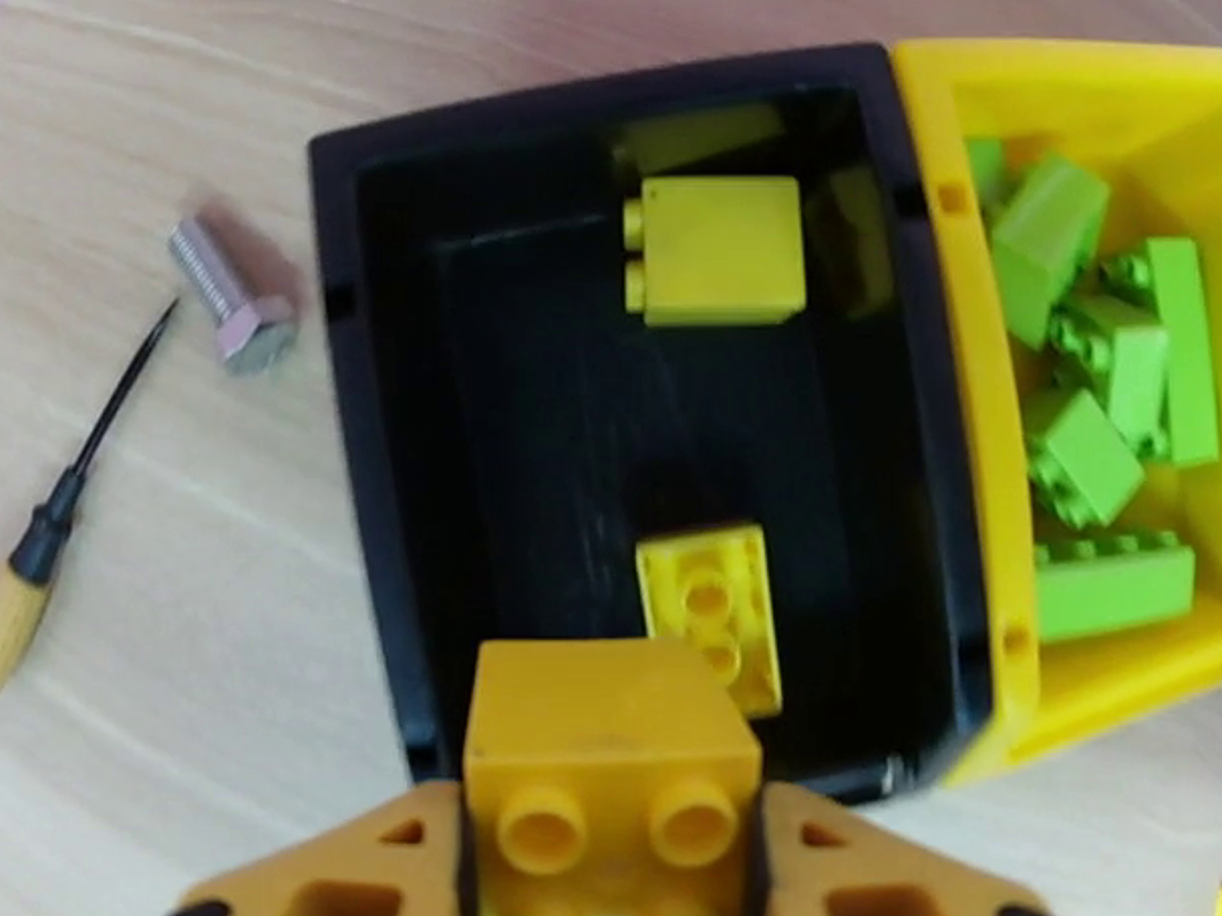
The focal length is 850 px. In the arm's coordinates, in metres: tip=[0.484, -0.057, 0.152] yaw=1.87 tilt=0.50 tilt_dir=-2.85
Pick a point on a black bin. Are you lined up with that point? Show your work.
Black bin: at (530, 429)
Spot straight below the gripper: (625, 825)
Gap right in the picture ≈ -0.020 m
Gap up in the picture ≈ 0.046 m
Picture right, in the arm's axes = (cos(yaw), sin(yaw)) = (cos(1.87), sin(1.87)) = (-0.295, 0.956)
Picture up, in the arm's axes = (-sin(yaw), cos(yaw)) = (-0.956, -0.295)
Move = gap right × picture right + gap up × picture up = -0.020 × (-0.295, 0.956) + 0.046 × (-0.956, -0.295) = (-0.038, -0.033) m
Goal = tip + move = (0.484, -0.057) + (-0.038, -0.033) = (0.446, -0.090) m
Length of the move = √((-0.038)² + (-0.033)²) = 0.050 m
Lined up (within 0.02 m)? 0.050 ≥ 0.02, so no
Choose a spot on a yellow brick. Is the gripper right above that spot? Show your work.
Yellow brick: at (703, 582)
Spot straight below the gripper: (625, 825)
Gap right in the picture ≈ 0.024 m
Gap up in the picture ≈ 0.008 m
Picture right, in the arm's axes = (cos(yaw), sin(yaw)) = (cos(1.87), sin(1.87)) = (-0.295, 0.956)
Picture up, in the arm's axes = (-sin(yaw), cos(yaw)) = (-0.956, -0.295)
Move = gap right × picture right + gap up × picture up = 0.024 × (-0.295, 0.956) + 0.008 × (-0.956, -0.295) = (-0.015, 0.021) m
Goal = tip + move = (0.484, -0.057) + (-0.015, 0.021) = (0.469, -0.036) m
Length of the move = √((-0.015)² + 0.021²) = 0.026 m
Lined up (within 0.02 m)? 0.026 ≥ 0.02, so no
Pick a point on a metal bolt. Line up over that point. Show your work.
Metal bolt: at (256, 329)
Spot straight below the gripper: (625, 825)
Gap right in the picture ≈ -0.094 m
Gap up in the picture ≈ 0.072 m
Picture right, in the arm's axes = (cos(yaw), sin(yaw)) = (cos(1.87), sin(1.87)) = (-0.295, 0.956)
Picture up, in the arm's axes = (-sin(yaw), cos(yaw)) = (-0.956, -0.295)
Move = gap right × picture right + gap up × picture up = -0.094 × (-0.295, 0.956) + 0.072 × (-0.956, -0.295) = (-0.041, -0.111) m
Goal = tip + move = (0.484, -0.057) + (-0.041, -0.111) = (0.443, -0.168) m
Length of the move = √((-0.041)² + (-0.111)²) = 0.118 m
Lined up already (within 0.02 m)? 0.118 ≥ 0.02, so no
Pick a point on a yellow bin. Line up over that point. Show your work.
Yellow bin: at (1184, 129)
Spot straight below the gripper: (625, 825)
Gap right in the picture ≈ 0.168 m
Gap up in the picture ≈ 0.133 m
Picture right, in the arm's axes = (cos(yaw), sin(yaw)) = (cos(1.87), sin(1.87)) = (-0.295, 0.956)
Picture up, in the arm's axes = (-sin(yaw), cos(yaw)) = (-0.956, -0.295)
Move = gap right × picture right + gap up × picture up = 0.168 × (-0.295, 0.956) + 0.133 × (-0.956, -0.295) = (-0.177, 0.121) m
Goal = tip + move = (0.484, -0.057) + (-0.177, 0.121) = (0.307, 0.064) m
Length of the move = √((-0.177)² + 0.121²) = 0.214 m
Lined up already (within 0.02 m)? 0.214 ≥ 0.02, so no
